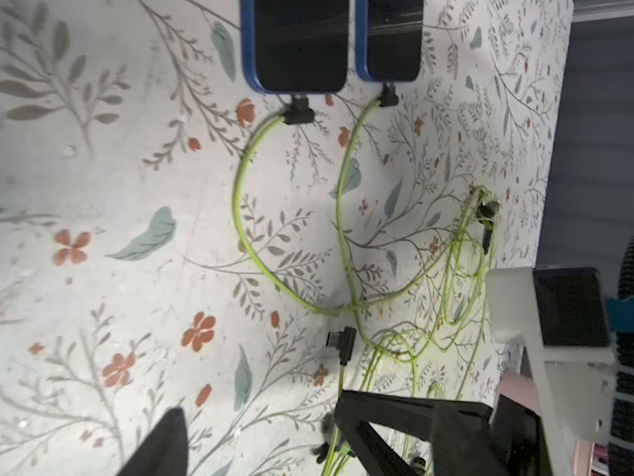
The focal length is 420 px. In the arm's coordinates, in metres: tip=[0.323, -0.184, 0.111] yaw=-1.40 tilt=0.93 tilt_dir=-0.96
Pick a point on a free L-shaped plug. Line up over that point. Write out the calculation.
Free L-shaped plug: pixel (339, 342)
Spot straight below the gripper: (111, 316)
Error right in the image: about 0.142 m
Error up in the image: about -0.062 m
Image right, in the arm's axes = (cos(yaw), sin(yaw)) = (cos(-1.40), sin(-1.40)) = (0.170, -0.985)
Image up, in the arm's axes = (-sin(yaw), cos(yaw)) = (0.985, 0.170)
Move = error right * image right + error up * image up = 0.142 * (0.170, -0.985) + (-0.062) * (0.985, 0.170) = (-0.037, -0.150) m
Goal = tip + move = (0.323, -0.184) + (-0.037, -0.150) = (0.286, -0.334) m
Distance to move = sqrt((-0.037)^2 + (-0.150)^2) = 0.154 m
Lined up to begin with (within 0.02 m)? 0.154 >= 0.02, so no
